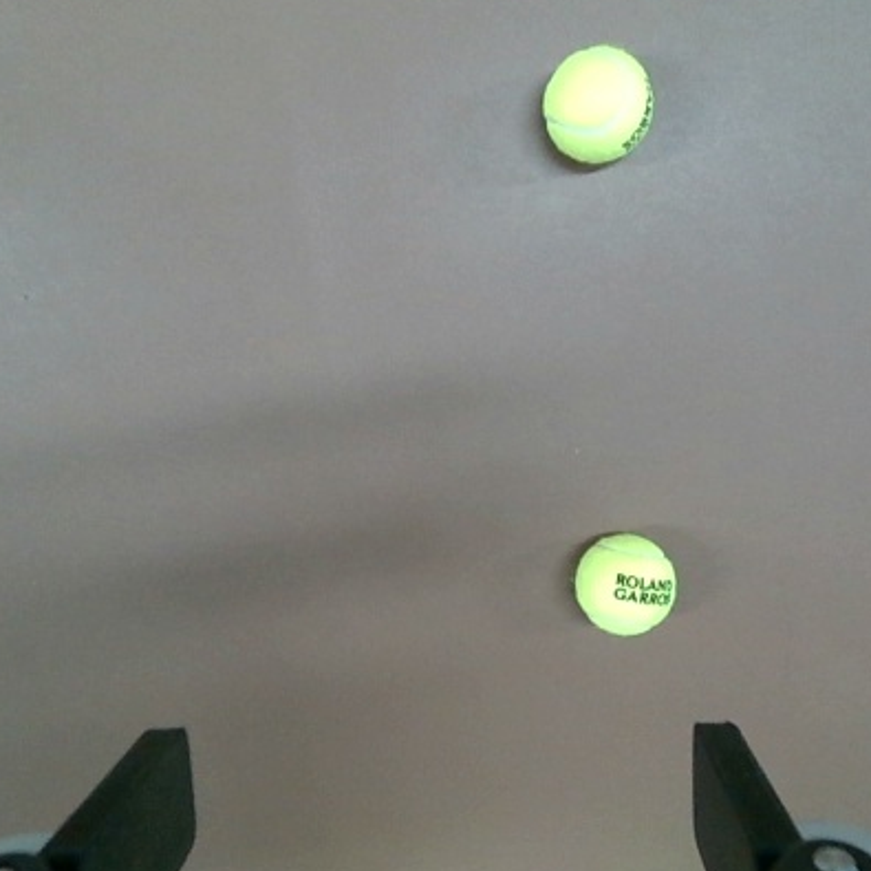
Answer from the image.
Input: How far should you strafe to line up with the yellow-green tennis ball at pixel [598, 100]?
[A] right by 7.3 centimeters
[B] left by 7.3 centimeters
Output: [A]
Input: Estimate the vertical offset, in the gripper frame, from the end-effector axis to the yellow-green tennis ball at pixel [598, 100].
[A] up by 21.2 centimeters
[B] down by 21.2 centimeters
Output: [A]
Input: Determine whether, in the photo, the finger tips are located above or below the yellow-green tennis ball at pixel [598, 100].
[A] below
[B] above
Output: [A]
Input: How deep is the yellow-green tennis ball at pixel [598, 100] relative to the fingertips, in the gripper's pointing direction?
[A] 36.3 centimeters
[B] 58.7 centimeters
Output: [A]
